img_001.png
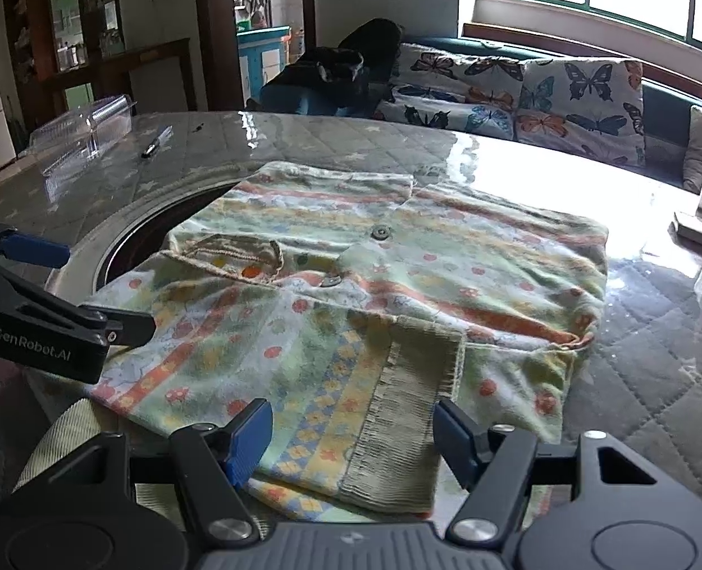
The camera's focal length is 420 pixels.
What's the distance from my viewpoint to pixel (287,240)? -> 29.7 cm
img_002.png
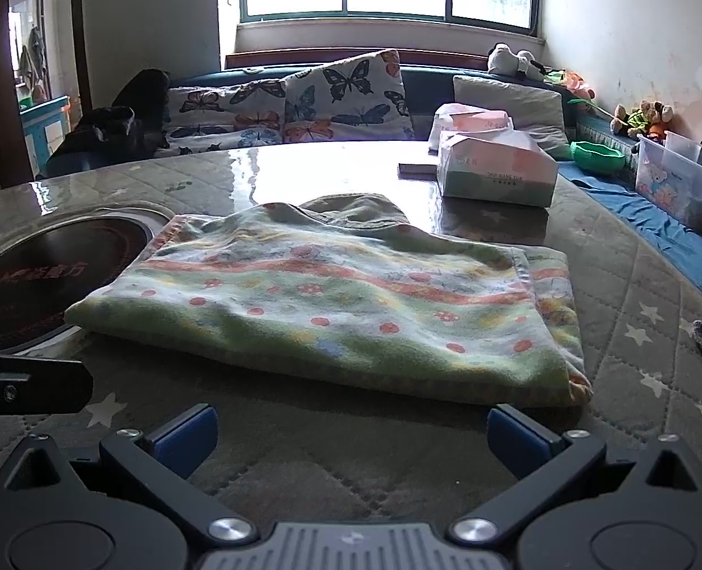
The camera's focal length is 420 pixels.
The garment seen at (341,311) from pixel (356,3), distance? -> 279.3 cm
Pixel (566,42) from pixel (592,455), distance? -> 284.7 cm
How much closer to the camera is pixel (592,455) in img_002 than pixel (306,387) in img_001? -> 10.9 cm
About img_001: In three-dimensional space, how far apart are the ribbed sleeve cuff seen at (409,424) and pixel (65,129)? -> 60.3 cm
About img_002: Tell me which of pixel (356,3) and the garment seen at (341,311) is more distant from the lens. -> pixel (356,3)
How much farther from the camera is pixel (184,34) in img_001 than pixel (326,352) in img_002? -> 204.5 cm
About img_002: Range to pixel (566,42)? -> 205.5 cm
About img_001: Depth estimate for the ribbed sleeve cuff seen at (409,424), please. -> 16.6 cm
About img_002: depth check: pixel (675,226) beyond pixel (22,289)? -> yes
